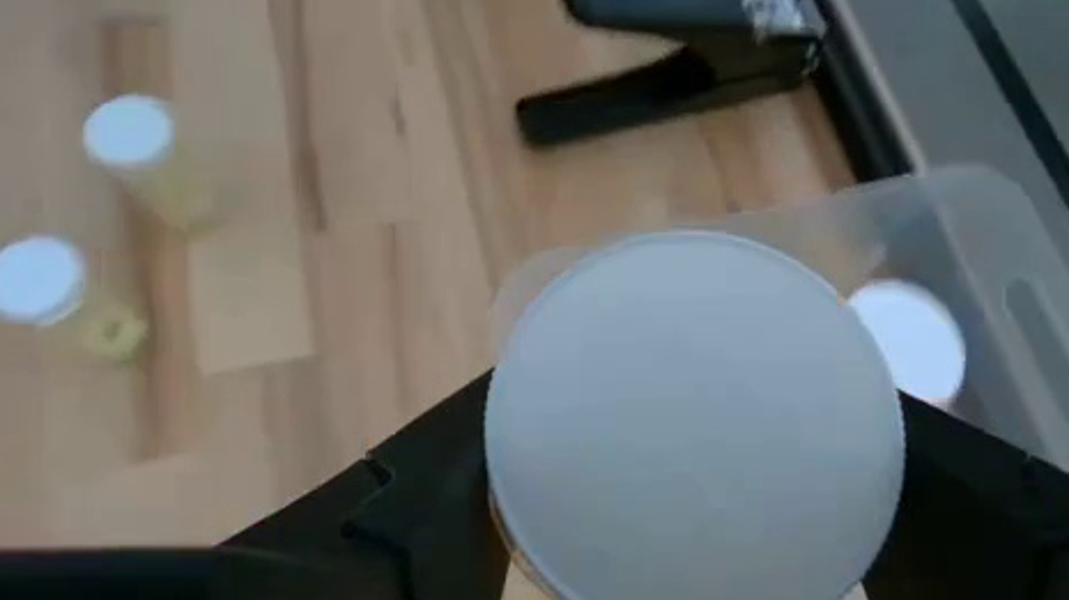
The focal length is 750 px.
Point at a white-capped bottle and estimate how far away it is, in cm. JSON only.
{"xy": [134, 145], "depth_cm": 24.3}
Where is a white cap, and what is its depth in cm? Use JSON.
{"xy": [31, 279], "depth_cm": 22.1}
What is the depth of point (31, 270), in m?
0.222
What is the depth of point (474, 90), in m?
0.344
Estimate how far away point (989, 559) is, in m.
0.067
